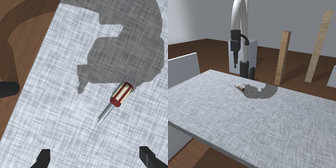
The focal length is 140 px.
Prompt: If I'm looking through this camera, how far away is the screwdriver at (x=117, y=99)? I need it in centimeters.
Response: 24.2

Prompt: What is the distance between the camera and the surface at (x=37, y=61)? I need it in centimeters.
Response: 25.7

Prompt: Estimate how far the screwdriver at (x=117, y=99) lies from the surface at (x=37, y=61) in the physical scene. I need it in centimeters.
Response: 15.5

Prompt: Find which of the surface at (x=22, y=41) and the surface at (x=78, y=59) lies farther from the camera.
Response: surface at (x=22, y=41)

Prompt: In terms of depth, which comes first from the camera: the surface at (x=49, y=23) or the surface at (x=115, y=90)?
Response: surface at (x=115, y=90)

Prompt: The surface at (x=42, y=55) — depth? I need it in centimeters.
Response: 25.7

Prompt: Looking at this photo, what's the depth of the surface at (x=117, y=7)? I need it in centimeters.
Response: 26.2

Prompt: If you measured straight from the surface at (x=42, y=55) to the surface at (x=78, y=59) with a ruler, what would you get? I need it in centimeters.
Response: 6.4

